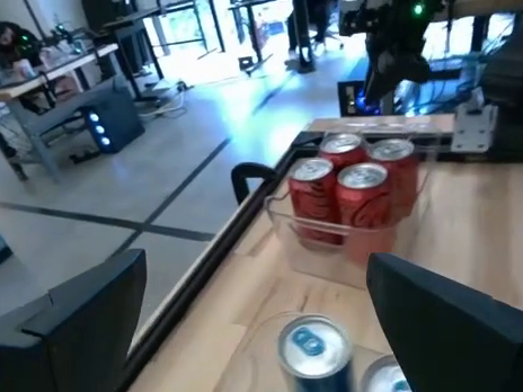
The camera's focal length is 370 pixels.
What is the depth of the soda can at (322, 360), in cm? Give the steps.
Real size ~ 4.7 cm
Edges: (280, 360), (351, 360)
Apparent size = 351 - 280 = 71 px
Distance from the camera = focal length * real size / apparent size = 370 * 4.7 / 71 = 24.5 cm
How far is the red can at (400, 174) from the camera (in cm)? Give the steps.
Real size ~ 9.2 cm
Edges: (387, 140), (413, 205)
Apparent size = sqrt((413 - 387)**2 + (205 - 140)**2) = 70 px
Distance from the camera = focal length * real size / apparent size = 370 * 9.2 / 70 = 48.6 cm
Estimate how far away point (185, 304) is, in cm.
50.2
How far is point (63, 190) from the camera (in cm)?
314.8
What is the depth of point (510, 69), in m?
0.509
